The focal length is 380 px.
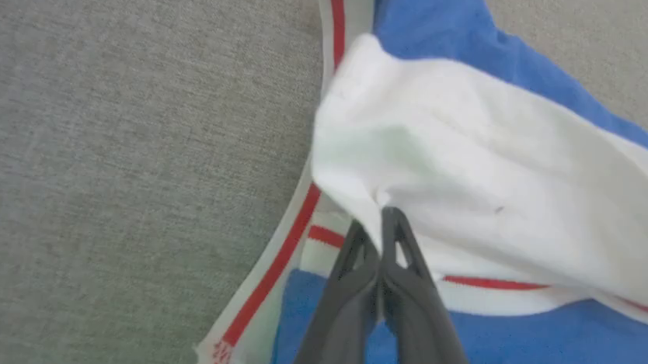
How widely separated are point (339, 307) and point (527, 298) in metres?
0.104

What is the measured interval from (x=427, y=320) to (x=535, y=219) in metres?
0.073

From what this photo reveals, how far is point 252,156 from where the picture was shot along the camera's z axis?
0.458 ft

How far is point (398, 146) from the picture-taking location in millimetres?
103

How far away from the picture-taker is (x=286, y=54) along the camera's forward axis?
15.3 centimetres

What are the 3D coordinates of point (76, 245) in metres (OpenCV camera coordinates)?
(-0.074, 0.019, 0.120)

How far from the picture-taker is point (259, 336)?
118 millimetres

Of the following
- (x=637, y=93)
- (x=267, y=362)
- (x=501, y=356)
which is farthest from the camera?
(x=637, y=93)

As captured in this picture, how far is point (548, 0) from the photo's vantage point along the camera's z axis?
0.215 metres

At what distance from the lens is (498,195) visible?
0.113m

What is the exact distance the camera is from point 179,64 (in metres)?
0.141

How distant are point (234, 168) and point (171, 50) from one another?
1.89 inches

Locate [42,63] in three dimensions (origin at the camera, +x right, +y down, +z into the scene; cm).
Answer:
(-9.0, -3.8, 13.0)

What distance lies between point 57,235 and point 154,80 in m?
0.058

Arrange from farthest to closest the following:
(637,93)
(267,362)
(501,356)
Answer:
(637,93) → (501,356) → (267,362)

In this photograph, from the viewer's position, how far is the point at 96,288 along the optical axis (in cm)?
11.9

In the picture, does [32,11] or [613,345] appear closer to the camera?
[32,11]

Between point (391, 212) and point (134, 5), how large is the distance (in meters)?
0.119

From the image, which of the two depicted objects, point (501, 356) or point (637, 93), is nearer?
point (501, 356)

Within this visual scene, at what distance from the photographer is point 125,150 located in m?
0.130

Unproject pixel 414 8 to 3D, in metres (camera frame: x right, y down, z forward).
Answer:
(0.031, -0.061, 0.130)

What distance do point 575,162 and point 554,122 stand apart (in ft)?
0.054

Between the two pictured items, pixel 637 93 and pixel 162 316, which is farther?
pixel 637 93
